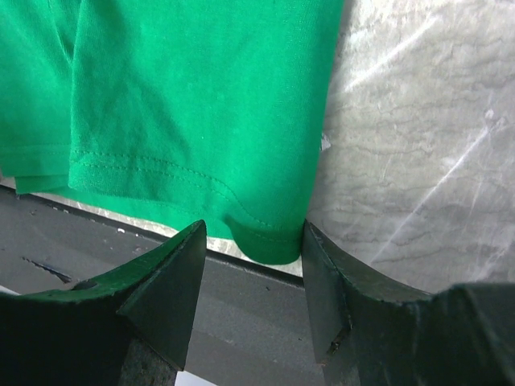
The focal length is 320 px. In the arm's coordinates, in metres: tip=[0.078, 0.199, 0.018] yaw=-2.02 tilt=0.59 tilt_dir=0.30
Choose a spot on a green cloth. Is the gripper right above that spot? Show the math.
Green cloth: pixel (172, 112)
Where the gripper would land: (253, 230)
Gap right in the image: about -0.042 m
Gap up in the image: about 0.051 m
Image right, in the arm's axes = (cos(yaw), sin(yaw)) = (cos(-2.02), sin(-2.02)) = (-0.434, -0.901)
Image up, in the arm's axes = (-sin(yaw), cos(yaw)) = (0.901, -0.434)
Move = gap right * image right + gap up * image up = -0.042 * (-0.434, -0.901) + 0.051 * (0.901, -0.434) = (0.064, 0.016) m
New position = tip + move = (0.078, 0.199) + (0.064, 0.016) = (0.142, 0.215) m
Distance to move = sqrt(0.064^2 + 0.016^2) = 0.066 m
Lined up (within 0.02 m)? 0.066 >= 0.02, so no
